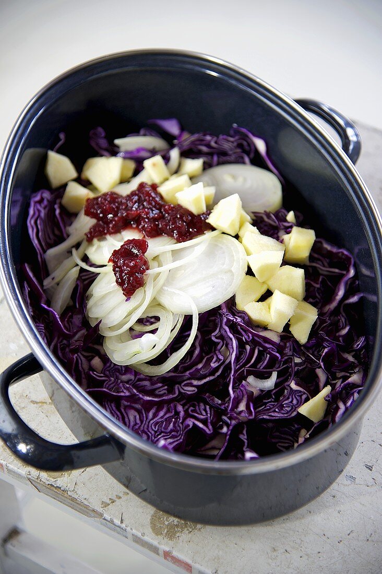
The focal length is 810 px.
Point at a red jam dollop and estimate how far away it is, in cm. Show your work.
Pixel: (142, 215)
Opposite edges: (84, 210), (210, 225)
Size in the image = sqrt((210 - 84)^2 + (225 - 210)^2) = 127 px
Actual size ≈ 9.4 cm
Depth = focal length * actual size / size in the image = 810 * 9.4 / 127 = 60.0 cm
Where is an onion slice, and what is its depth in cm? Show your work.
Pixel: (245, 185)
Opposite edges: (193, 177), (282, 196)
Size in the image = sqrt((282 - 193)^2 + (196 - 177)^2) = 91 px
Actual size ≈ 7.1 cm
Depth = focal length * actual size / size in the image = 810 * 7.1 / 91 = 63.2 cm
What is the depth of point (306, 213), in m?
0.635
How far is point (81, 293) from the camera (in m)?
0.580
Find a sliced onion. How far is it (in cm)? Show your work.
Pixel: (205, 276)
Opposite edges: (164, 306), (243, 248)
Size in the image = sqrt((243 - 164)^2 + (306 - 248)^2) = 98 px
Actual size ≈ 6.8 cm
Depth = focal length * actual size / size in the image = 810 * 6.8 / 98 = 56.2 cm
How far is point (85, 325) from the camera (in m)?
0.574
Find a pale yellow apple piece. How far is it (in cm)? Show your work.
Pixel: (281, 310)
Opposite edges: (275, 331), (284, 293)
Size in the image = sqrt((284 - 275)^2 + (331 - 293)^2) = 39 px
Actual size ≈ 2.6 cm
Depth = focal length * actual size / size in the image = 810 * 2.6 / 39 = 54.0 cm
